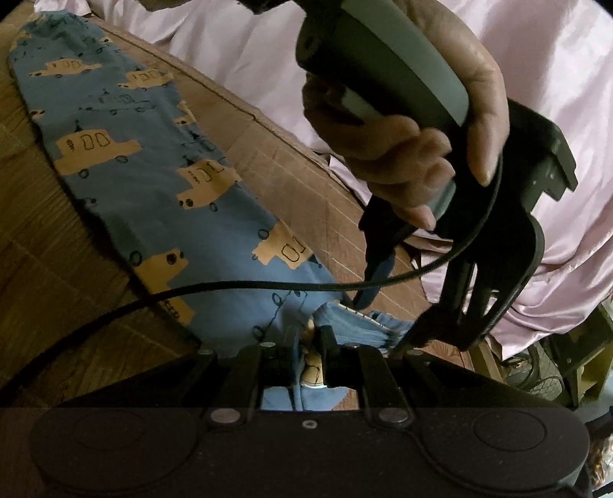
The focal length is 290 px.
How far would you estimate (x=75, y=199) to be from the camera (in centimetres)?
12.8

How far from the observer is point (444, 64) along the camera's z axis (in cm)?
7.5

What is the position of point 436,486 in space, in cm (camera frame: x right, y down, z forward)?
(2.1, 3.8, 3.4)

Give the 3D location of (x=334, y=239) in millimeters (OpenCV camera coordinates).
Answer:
(27, -29, 345)

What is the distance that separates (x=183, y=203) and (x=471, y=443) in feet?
0.706

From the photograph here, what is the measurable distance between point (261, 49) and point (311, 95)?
41.8cm

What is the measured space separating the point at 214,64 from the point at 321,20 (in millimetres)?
473

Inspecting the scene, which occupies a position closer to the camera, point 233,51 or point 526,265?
point 526,265

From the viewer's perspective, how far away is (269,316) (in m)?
0.193

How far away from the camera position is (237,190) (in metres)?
0.245

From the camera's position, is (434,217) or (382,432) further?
(434,217)

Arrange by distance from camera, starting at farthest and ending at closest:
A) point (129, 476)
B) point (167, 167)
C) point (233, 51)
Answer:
point (233, 51) → point (167, 167) → point (129, 476)

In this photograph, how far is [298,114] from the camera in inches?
18.41

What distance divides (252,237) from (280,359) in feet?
0.508

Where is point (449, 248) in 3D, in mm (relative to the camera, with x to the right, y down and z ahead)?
(231, -27, 443)

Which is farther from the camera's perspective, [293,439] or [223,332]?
[223,332]

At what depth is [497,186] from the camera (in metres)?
0.115

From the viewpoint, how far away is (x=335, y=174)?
19.52 inches

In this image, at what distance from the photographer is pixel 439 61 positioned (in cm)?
7.3

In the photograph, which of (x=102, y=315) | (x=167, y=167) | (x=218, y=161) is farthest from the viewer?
(x=218, y=161)

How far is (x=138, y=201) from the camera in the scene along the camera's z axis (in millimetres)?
163

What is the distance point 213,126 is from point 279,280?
22.6 cm

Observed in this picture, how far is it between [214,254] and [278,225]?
0.082 m
